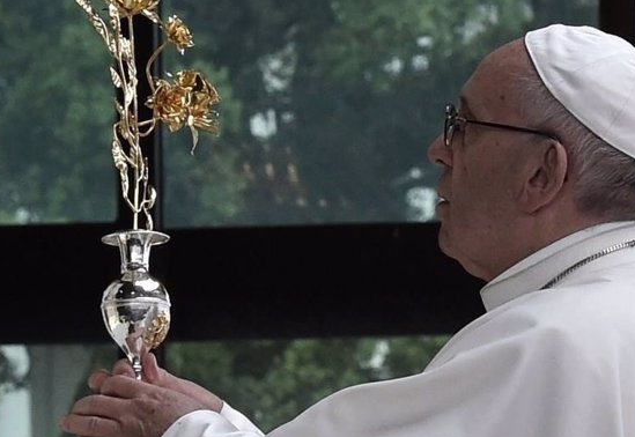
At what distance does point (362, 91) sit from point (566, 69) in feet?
24.2

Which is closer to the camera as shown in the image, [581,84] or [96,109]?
[581,84]

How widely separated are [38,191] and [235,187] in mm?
688

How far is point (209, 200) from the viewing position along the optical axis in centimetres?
1265

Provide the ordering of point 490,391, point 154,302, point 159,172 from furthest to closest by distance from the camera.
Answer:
1. point 159,172
2. point 154,302
3. point 490,391

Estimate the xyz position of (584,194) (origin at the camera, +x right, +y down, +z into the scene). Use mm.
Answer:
(374, -33, 5236)

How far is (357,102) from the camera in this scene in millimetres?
12718

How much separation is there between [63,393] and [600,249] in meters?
7.31

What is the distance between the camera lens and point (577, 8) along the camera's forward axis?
12314mm

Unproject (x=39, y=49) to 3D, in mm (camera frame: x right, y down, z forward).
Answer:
(-960, -586, 12930)

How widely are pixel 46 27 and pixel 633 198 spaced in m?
7.81

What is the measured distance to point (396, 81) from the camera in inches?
499

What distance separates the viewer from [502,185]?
529 centimetres

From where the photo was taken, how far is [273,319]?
12.4 metres

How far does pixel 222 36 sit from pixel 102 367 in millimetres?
1248

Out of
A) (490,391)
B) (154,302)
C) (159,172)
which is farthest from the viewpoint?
(159,172)

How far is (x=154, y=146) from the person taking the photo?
12090 millimetres

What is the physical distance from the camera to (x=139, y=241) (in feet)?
19.4

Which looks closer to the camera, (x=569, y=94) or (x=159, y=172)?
(x=569, y=94)

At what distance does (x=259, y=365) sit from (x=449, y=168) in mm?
7015

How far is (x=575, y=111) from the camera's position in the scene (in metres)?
5.29

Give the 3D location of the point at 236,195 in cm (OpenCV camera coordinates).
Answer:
(-27, -8, 1270)
